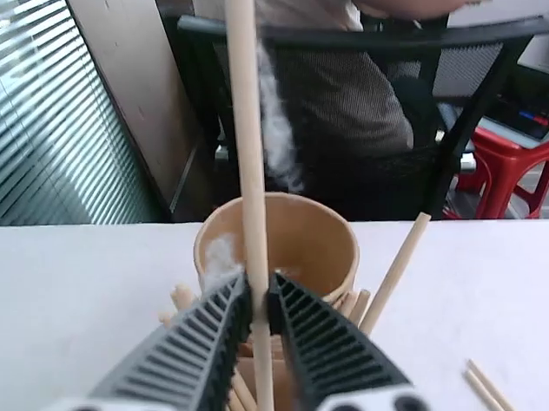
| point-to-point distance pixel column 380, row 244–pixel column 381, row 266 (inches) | 1.3 |
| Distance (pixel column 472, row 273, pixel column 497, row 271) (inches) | 0.9 |
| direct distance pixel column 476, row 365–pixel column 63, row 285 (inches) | 16.9 |
